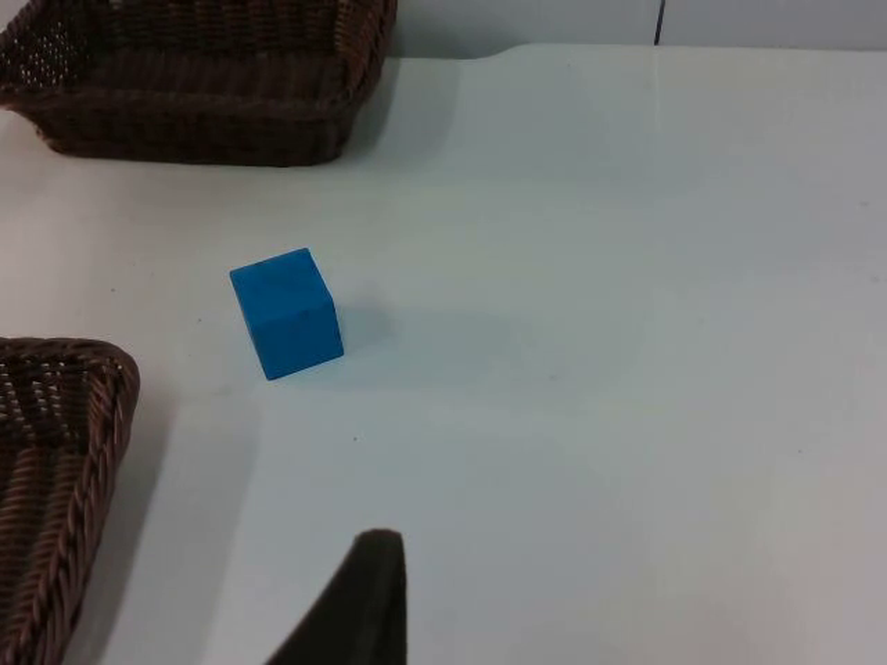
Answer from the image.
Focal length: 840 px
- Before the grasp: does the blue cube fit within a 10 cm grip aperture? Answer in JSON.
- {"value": true}
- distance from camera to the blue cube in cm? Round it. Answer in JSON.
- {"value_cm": 47}
